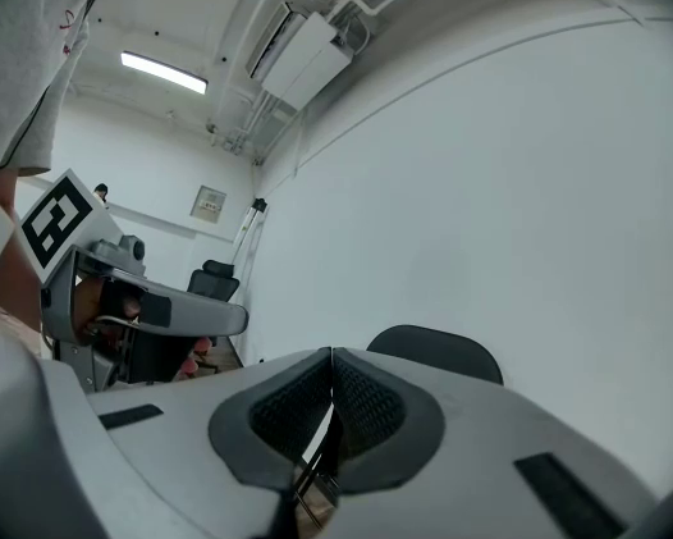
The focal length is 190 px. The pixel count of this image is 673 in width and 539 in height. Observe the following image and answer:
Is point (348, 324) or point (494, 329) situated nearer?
point (494, 329)

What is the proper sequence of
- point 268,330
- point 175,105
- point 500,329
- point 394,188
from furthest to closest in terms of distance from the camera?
point 175,105 → point 268,330 → point 394,188 → point 500,329

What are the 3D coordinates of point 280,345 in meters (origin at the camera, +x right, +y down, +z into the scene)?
(-0.368, 0.510, 1.240)

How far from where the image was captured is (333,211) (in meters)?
1.109

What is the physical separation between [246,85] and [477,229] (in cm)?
285.6

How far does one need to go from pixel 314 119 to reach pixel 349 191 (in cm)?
155.1

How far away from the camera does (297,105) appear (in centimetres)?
161.7

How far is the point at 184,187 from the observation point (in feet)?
8.068

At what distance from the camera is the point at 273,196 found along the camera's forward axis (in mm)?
2169

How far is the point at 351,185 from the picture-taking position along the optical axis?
1026mm

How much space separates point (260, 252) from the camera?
2.031 meters

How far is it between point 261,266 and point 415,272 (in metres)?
1.614

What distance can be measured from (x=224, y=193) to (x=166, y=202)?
0.955 metres

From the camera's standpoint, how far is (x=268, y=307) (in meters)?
1.531

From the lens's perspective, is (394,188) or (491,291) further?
(394,188)

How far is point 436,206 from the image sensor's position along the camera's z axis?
2.018 ft

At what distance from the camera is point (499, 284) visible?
42.9cm

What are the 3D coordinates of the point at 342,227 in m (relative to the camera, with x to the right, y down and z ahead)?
(0.031, -0.224, 1.011)

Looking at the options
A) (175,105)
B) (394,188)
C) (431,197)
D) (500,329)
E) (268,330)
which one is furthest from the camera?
(175,105)

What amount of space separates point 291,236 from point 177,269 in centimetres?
242.6

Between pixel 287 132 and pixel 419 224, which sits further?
pixel 287 132

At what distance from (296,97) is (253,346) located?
8.074 ft

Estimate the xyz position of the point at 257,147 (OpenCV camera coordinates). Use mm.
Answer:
(-1331, -2027, 2744)
